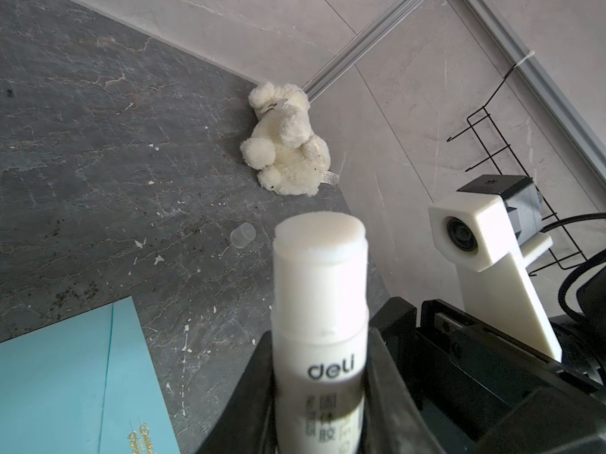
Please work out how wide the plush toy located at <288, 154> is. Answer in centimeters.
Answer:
13.0 cm or so.
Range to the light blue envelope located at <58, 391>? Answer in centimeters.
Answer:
Its depth is about 20.6 cm.
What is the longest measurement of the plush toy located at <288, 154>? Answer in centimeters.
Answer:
Best guess, 20.7 cm.
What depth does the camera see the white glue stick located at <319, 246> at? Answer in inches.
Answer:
Close to 2.5 in.
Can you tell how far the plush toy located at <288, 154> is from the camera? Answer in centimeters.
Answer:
It's about 49.5 cm away.
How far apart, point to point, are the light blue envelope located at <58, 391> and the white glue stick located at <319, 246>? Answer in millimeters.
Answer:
I get 266 mm.
